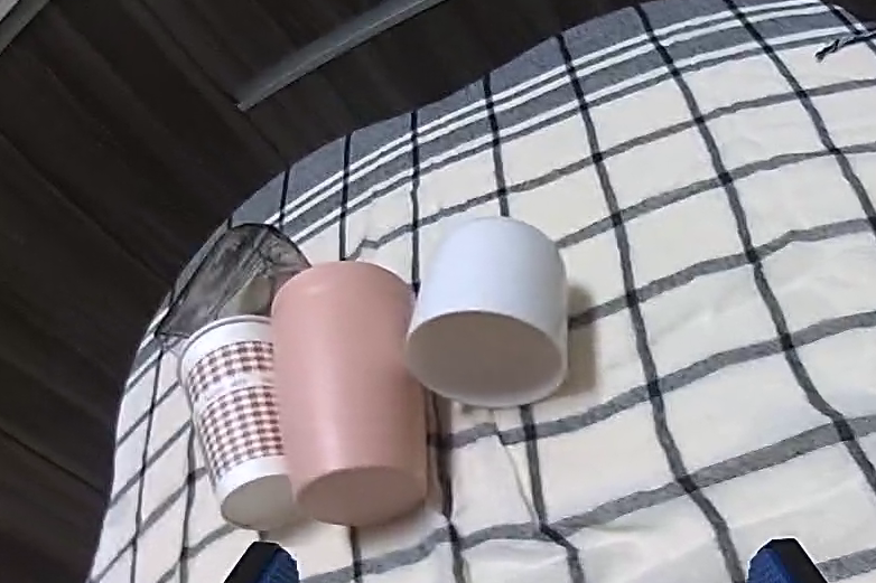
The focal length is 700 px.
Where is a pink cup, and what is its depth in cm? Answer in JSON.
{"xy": [346, 393], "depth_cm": 28.6}
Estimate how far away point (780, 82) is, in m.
0.352
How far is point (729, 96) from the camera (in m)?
0.363
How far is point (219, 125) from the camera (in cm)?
94.9
